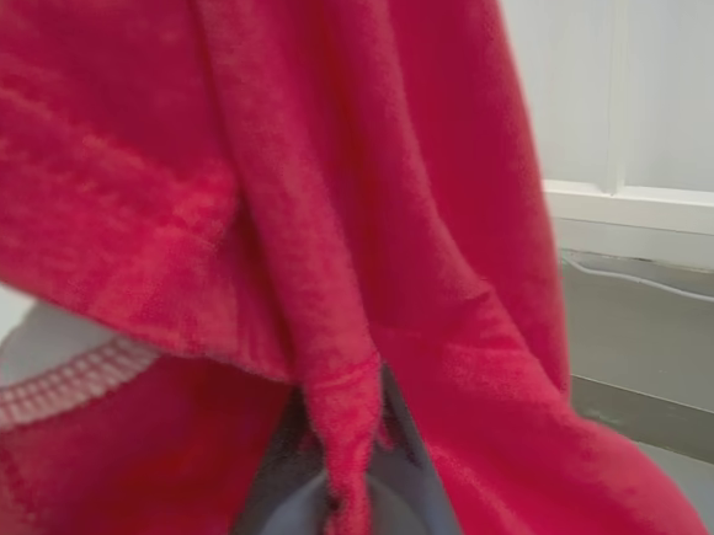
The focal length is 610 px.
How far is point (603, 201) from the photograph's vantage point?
784mm

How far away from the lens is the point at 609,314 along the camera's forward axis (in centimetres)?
87.0

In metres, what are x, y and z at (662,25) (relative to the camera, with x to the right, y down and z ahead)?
(0.427, -0.336, 0.889)

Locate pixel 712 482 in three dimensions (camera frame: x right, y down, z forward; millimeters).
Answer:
(397, 241, 668)

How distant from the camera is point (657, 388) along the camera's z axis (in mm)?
718

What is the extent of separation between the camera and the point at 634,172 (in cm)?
99.0

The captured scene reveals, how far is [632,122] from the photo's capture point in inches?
38.08

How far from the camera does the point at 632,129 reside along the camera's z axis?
970 millimetres

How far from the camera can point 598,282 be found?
3.129ft

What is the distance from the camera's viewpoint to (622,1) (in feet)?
2.272

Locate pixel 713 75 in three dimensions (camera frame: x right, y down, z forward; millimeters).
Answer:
(492, -263, 877)

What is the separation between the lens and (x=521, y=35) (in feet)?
3.231
